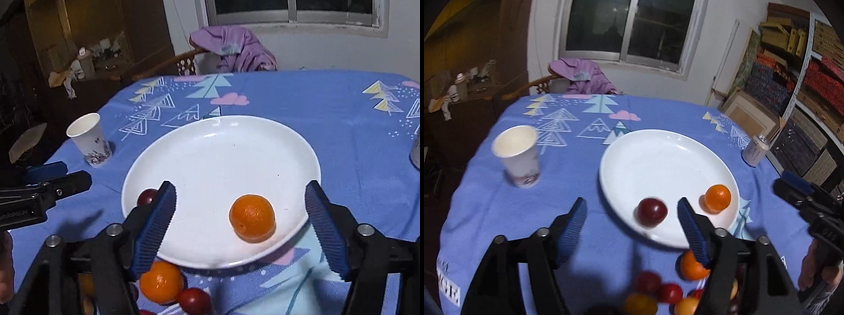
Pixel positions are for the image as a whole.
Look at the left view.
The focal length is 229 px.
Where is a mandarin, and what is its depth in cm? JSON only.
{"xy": [252, 218], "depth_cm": 20.5}
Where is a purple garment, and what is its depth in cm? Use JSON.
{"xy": [233, 51], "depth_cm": 106.7}
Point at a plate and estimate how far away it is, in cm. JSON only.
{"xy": [222, 147], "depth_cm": 36.2}
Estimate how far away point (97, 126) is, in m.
0.338
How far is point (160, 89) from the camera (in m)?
0.604
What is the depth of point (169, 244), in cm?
22.2
